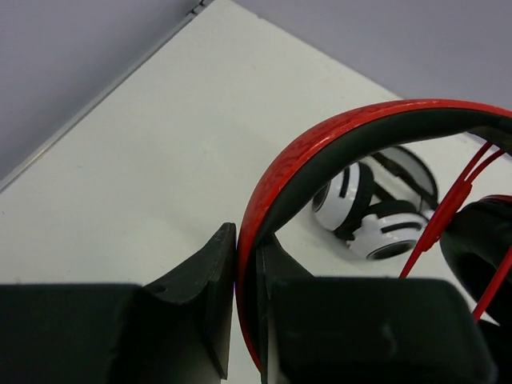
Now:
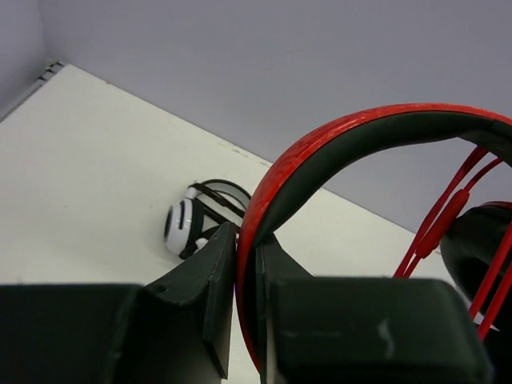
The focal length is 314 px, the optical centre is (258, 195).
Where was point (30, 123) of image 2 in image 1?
[177, 59]
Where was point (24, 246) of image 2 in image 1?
[160, 194]
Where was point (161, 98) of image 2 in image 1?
[319, 34]
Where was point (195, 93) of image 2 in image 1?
[367, 24]
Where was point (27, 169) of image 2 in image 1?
[170, 109]
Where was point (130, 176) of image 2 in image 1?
[275, 127]
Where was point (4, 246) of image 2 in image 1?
[142, 190]
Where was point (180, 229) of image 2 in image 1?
[341, 199]
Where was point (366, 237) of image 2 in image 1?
out of view
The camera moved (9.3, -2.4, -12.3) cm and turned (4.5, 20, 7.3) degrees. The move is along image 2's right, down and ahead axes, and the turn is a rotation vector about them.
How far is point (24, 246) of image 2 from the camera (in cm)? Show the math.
Match in image 1: (160, 194)
Lens distortion: small
With the camera's turn undone = (160, 194) rotated by (-4.5, -20, -7.3) degrees = (21, 244)
Shift in x = 21 - 24 = -3 px, too small to triangulate
Depth by eye ≈ 48.0 cm
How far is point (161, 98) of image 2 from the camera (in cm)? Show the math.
Match in image 1: (319, 34)
Lens distortion: small
With the camera's turn undone = (319, 34) rotated by (-4.5, -20, -7.3) degrees = (189, 64)
Shift in y = 64 - 98 = -34 px
Pixels from centre = 64 - 195 = -131 px
Depth = (focal length * move down - pixels from centre * move ahead) / shift = (314 * (-2.4) - (-131) * (-12.3)) / (-34) = (-753.6 - 1611.3) / (-34) = -2364.9 / (-34) = 69.6 cm
